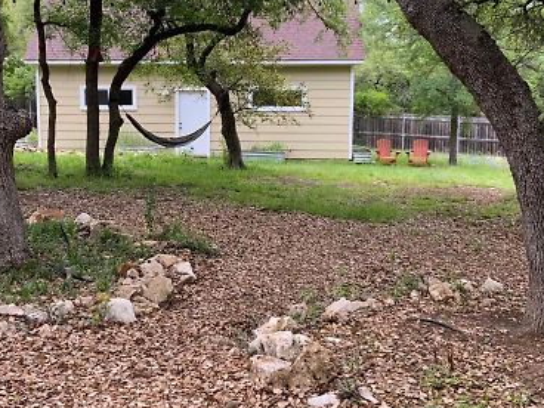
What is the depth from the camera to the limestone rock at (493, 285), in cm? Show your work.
Opposite edges: (480, 286), (503, 286)
Real size parallel to the image plane: about 16.4 cm
Apparent size = 503 - 480 = 23 px
Focal length: about 660 px
Distance from the camera = focal length * real size / apparent size = 660 * 16.4 / 23 = 470.6 cm
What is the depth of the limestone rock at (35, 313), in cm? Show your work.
Opposite edges: (22, 316), (48, 316)
Real size parallel to the image plane: about 15.3 cm
Apparent size = 48 - 22 = 26 px
Distance from the camera = focal length * real size / apparent size = 660 * 15.3 / 26 = 388.4 cm
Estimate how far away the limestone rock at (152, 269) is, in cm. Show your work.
Opposite edges: (139, 269), (164, 269)
Real size parallel to the image plane: about 17.8 cm
Apparent size = 164 - 139 = 25 px
Distance from the camera = focal length * real size / apparent size = 660 * 17.8 / 25 = 469.9 cm
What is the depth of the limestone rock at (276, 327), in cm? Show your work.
Opposite edges: (252, 332), (296, 323)
Real size parallel to the image plane: about 24.7 cm
Apparent size = sqrt((296 - 252)^2 + (332 - 323)^2) = 45 px
Distance from the camera = focal length * real size / apparent size = 660 * 24.7 / 45 = 362.3 cm
